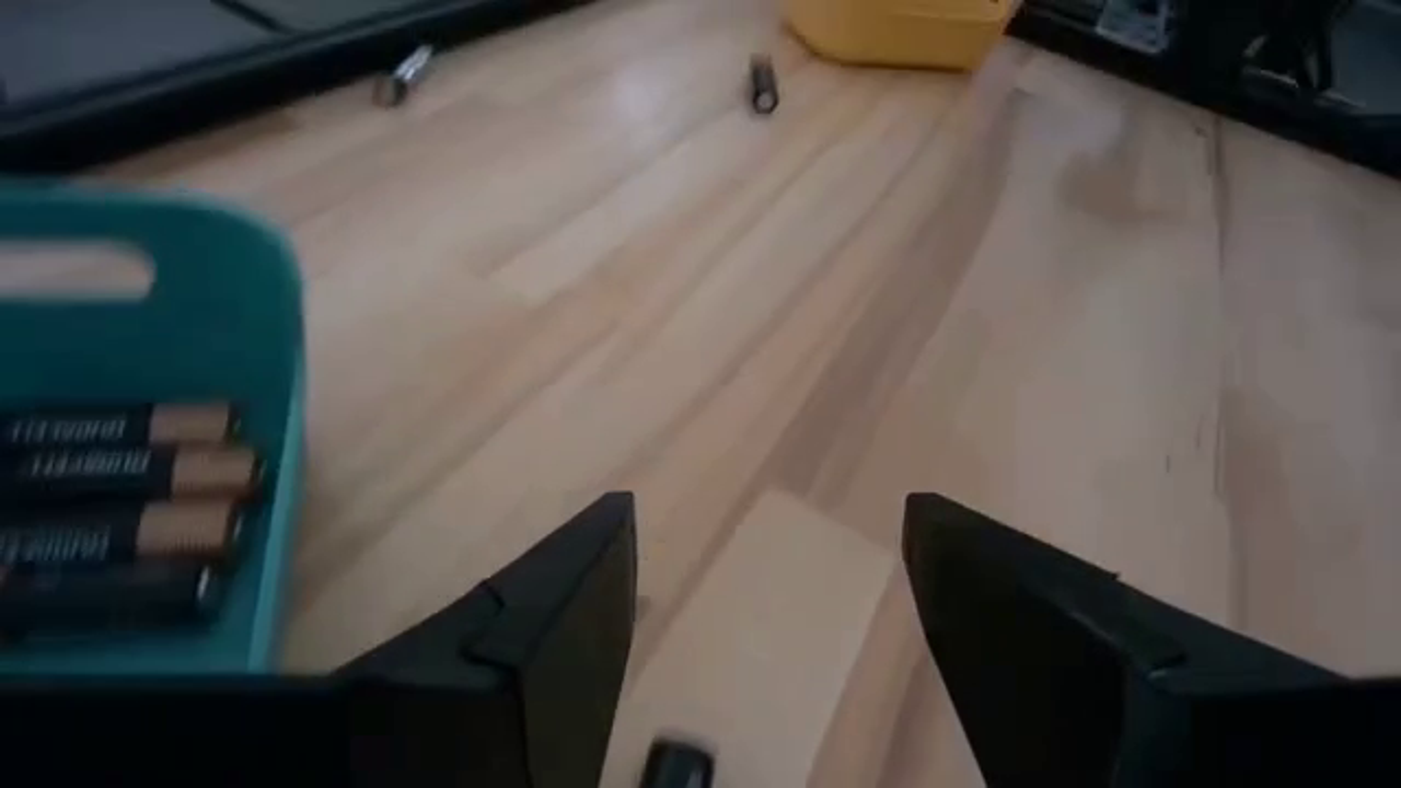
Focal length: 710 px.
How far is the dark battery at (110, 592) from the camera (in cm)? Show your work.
Actual size ≈ 1.3 cm
Edge pixels: (109, 568), (112, 629)
Size in the image = √((112 - 109)² + (629 - 568)²) = 61 px
Distance from the camera = focal length × actual size / size in the image = 710 × 1.3 / 61 = 15.1 cm
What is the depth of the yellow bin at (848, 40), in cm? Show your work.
Actual size ≈ 13.1 cm
Edge pixels: (797, 35), (999, 35)
Size in the image = 999 - 797 = 202 px
Distance from the camera = focal length × actual size / size in the image = 710 × 13.1 / 202 = 46.0 cm
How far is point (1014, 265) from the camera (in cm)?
31.9
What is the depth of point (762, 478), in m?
0.21
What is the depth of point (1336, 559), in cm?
22.9
